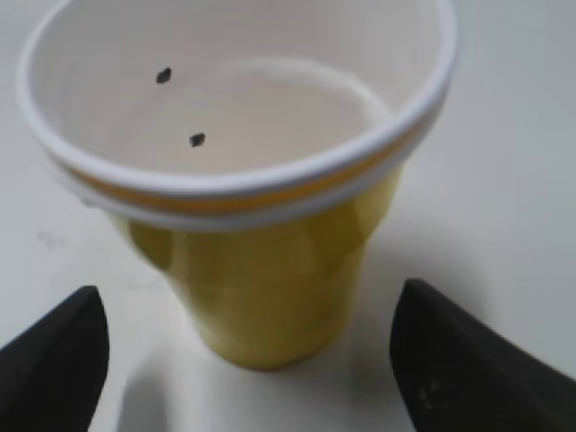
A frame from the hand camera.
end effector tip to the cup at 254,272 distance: 0.044 meters.
